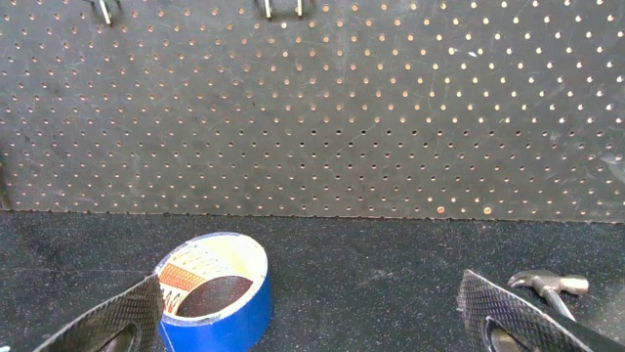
If the hammer near <541, 280> tows the blue tape roll near <227, 330> behind it, which way is the pair heading in the image, right or left?
Answer: right
Facing the camera, which way do I nudge the hammer near <541, 280> so it gets nearer the blue tape roll near <227, 330>, my left or right?
Answer: right
